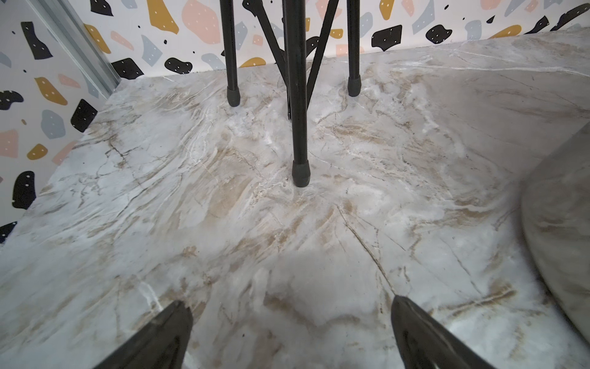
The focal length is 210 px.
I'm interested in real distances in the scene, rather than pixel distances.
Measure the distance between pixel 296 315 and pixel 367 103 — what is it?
265mm

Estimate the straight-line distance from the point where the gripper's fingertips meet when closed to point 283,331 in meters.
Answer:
0.063

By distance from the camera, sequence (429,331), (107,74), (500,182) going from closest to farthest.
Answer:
(429,331) → (500,182) → (107,74)

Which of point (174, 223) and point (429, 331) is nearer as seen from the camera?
point (429, 331)

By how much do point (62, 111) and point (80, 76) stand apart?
0.229ft

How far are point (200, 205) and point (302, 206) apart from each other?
0.102m

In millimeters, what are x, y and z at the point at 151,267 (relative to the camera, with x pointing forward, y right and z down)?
(174, -118, 59)

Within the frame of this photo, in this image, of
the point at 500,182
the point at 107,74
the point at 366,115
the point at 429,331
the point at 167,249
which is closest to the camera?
the point at 429,331

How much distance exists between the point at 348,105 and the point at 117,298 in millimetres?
315

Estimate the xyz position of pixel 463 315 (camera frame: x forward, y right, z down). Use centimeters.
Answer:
(14.3, 12.0, 8.0)

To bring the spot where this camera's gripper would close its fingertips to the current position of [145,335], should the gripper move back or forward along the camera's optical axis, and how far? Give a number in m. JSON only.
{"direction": "back", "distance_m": 0.024}

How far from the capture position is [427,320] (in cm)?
7.7

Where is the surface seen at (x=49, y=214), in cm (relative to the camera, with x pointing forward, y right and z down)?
(21.0, -24.7, 2.0)

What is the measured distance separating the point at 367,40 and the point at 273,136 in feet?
0.978

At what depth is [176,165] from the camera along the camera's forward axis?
23.9 centimetres

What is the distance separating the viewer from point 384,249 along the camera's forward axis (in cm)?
17.3

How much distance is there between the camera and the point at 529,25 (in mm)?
397

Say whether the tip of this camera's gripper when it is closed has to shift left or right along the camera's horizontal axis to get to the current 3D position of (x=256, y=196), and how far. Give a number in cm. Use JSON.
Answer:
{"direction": "left", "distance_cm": 3.5}

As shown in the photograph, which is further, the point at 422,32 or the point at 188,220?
the point at 422,32

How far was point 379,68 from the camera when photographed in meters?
0.341

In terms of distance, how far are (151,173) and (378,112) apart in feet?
0.950

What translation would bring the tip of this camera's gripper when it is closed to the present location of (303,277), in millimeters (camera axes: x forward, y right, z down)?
(68, 9, 12)

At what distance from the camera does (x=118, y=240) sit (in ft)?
0.622

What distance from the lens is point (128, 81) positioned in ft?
1.192

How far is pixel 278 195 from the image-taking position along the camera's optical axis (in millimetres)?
208

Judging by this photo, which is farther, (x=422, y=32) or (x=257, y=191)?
(x=422, y=32)

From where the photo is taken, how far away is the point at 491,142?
23.6 cm
